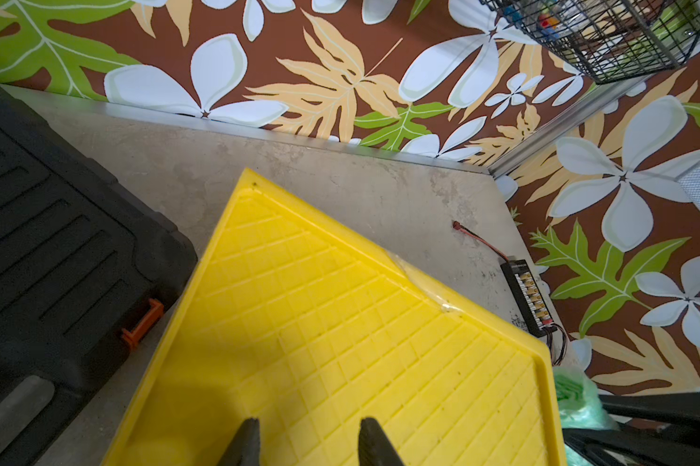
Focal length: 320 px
Prompt: What is the lateral distance, with direction, from the gripper tips to the black tool case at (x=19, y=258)? In cm, please.
Response: left by 18.9cm

Prompt: If the hand keeps moving straight where it points, how far until the fingertips are level with the black tool case? In cm, please.
Response: 11.8cm

